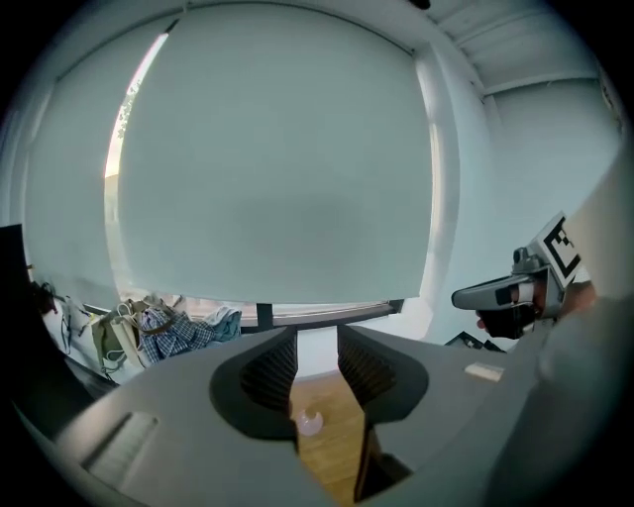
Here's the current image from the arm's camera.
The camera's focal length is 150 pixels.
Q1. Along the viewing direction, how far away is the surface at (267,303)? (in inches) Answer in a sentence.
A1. It's roughly 25 inches from the lens.

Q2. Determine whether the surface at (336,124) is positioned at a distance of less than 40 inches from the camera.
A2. Yes

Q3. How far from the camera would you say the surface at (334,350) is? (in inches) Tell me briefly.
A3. Roughly 27 inches from the viewpoint.

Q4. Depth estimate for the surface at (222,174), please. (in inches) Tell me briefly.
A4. Estimated at 19 inches.

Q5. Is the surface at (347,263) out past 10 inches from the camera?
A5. Yes

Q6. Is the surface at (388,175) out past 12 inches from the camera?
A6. Yes

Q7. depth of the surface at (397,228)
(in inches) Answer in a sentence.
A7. Its depth is about 28 inches.

